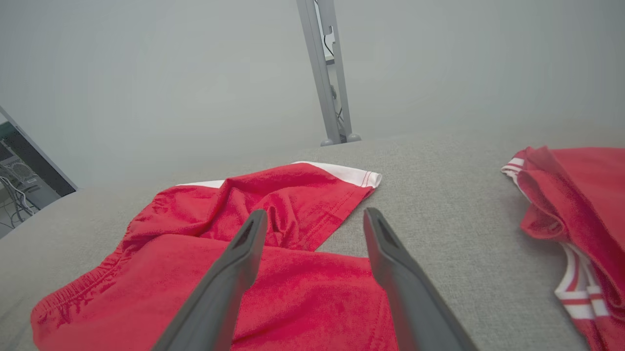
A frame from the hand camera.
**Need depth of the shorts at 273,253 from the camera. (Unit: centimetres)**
The depth is 18.3 centimetres.

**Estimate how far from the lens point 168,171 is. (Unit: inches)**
Depth: 31.9 inches.

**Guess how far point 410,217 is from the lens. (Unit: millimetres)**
It's 216 millimetres away.

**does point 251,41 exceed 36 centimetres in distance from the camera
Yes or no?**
Yes

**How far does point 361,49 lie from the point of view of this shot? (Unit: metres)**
Its depth is about 0.553 metres.

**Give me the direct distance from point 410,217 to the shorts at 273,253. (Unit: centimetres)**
Estimated: 12.4 centimetres.

